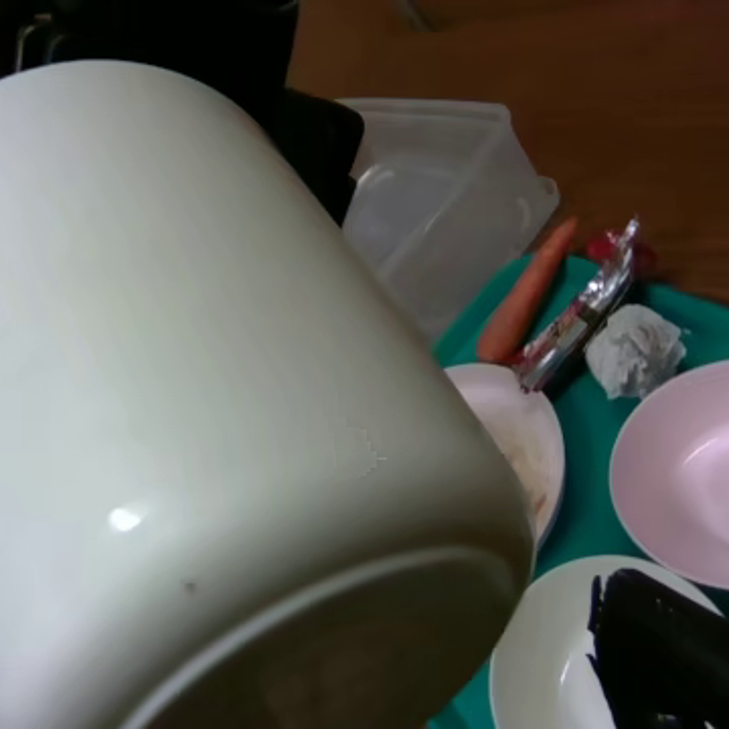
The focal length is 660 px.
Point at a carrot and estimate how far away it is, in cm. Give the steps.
Location: (515, 314)
Edge pixels: (488, 361), (570, 219)
Span in the image = sqrt((570 - 488)**2 + (361 - 219)**2) = 164 px
Actual span ~ 12.8 cm
Distance from the camera = focal length * actual span / span in the image = 660 * 12.8 / 164 = 51.5 cm
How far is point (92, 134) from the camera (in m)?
0.086
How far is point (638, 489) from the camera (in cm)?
34.9
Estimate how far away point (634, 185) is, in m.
0.521
